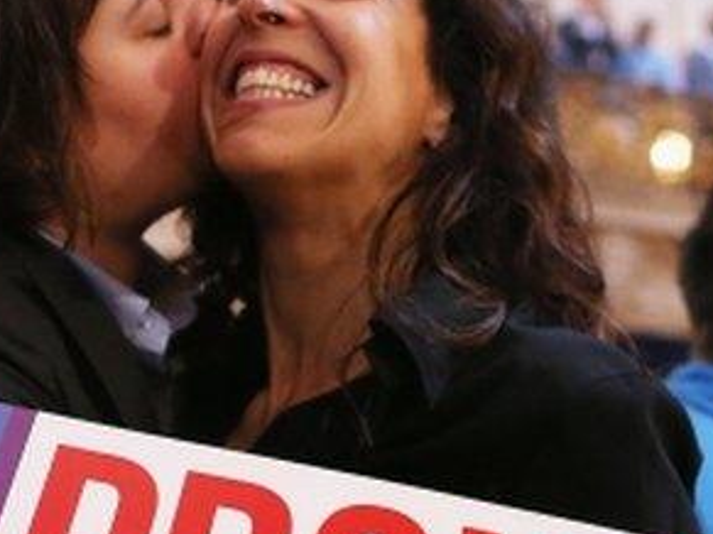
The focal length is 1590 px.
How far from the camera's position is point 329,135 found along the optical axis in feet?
4.67

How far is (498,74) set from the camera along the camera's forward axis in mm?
1524

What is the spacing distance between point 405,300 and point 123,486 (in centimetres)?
37

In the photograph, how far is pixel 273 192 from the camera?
145cm

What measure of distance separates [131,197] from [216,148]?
0.34 ft

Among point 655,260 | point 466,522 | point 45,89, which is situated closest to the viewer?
point 466,522

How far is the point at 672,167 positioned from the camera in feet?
34.1

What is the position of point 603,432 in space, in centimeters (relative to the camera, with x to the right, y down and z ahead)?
(17, 12, 112)

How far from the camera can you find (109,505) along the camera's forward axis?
0.96 meters

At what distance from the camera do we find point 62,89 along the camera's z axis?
1.39m

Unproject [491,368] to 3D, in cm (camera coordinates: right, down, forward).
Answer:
(10, 8, 117)

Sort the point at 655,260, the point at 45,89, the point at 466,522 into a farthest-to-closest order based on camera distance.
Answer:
1. the point at 655,260
2. the point at 45,89
3. the point at 466,522

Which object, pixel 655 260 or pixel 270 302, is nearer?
pixel 270 302

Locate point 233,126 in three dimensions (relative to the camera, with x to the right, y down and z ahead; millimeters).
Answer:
(-106, -123, 1437)

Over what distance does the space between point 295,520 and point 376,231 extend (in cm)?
53

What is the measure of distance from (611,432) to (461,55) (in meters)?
0.53

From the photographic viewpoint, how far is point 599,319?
1.40 meters

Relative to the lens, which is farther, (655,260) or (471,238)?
(655,260)

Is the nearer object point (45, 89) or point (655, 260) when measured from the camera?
point (45, 89)

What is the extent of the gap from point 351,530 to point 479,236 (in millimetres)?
512

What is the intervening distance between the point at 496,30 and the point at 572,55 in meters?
9.58

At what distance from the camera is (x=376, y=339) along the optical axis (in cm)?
124

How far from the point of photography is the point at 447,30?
5.03 ft
